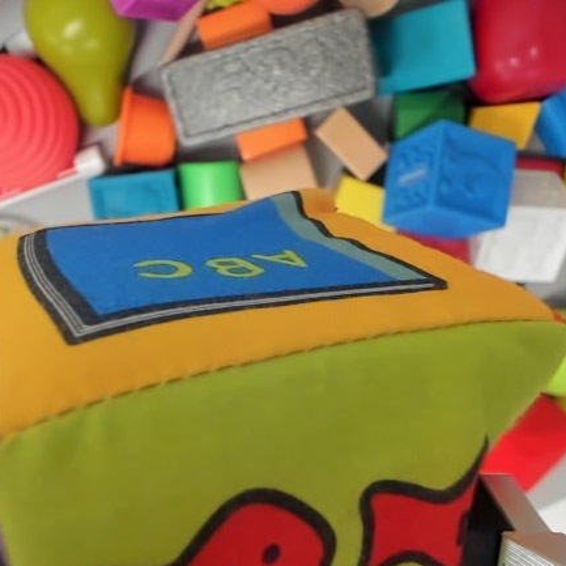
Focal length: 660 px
Input: Horizontally in the photo, is the path from the ribbed red ball to the blue rubber block located at 450,170 to the right or to the left?
[1] left
[2] right
Output: 2
Input: Is the gripper opening of 0.2 m wide enough to fit around the blue rubber block located at 450,170?
[1] No
[2] Yes
Output: 2
Input: In the photo, is the red block located at 545,432 further right or further left than the blue rubber block located at 450,170?
[1] right
[2] left
Output: 1
Input: Ignoring horizontal offset, is the ribbed red ball down or up from the red block located at 545,432 in the frame?
[1] down
[2] up
Output: 2
Input: Toward the red block located at 545,432, does the blue rubber block located at 450,170 need to move up or down in the image?
[1] up
[2] down
Output: 2
